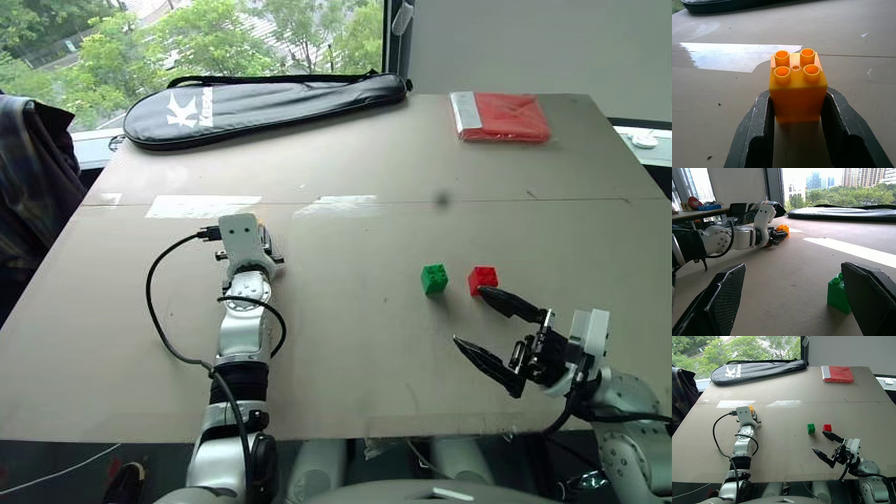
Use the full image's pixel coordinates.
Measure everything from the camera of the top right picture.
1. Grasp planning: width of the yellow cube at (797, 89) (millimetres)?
Close to 31 millimetres.
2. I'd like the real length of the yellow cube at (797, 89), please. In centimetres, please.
It comes to about 4.9 centimetres.
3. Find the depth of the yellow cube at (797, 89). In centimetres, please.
It's about 7.4 centimetres away.
